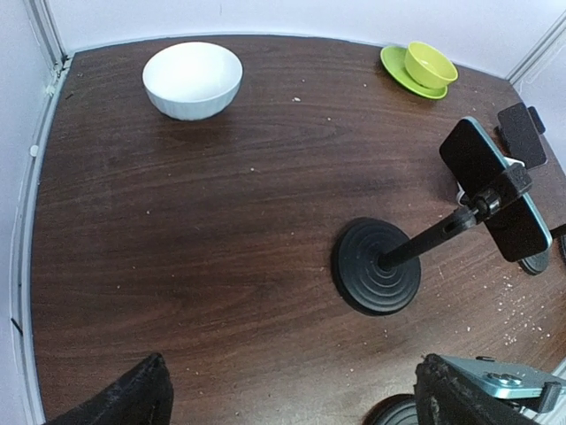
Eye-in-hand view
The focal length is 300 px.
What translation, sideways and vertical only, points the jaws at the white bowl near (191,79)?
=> 134 mm to the left, 113 mm up
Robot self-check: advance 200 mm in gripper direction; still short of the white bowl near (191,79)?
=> Yes
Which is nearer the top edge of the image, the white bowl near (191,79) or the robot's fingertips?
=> The white bowl near (191,79)
